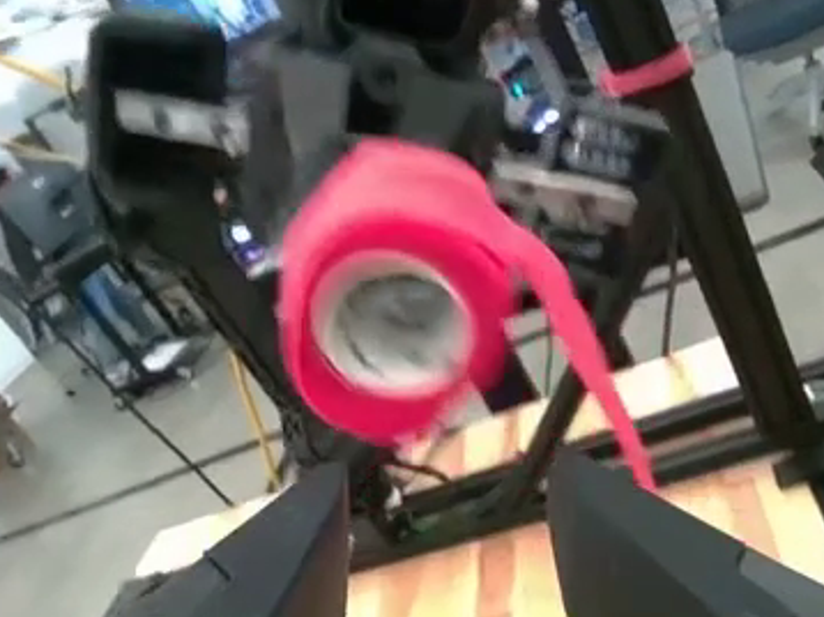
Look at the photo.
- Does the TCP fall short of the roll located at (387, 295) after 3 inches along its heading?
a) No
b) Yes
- a
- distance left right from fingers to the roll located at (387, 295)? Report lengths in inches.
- 0.4 inches to the left
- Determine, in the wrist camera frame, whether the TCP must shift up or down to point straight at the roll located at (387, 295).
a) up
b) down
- a
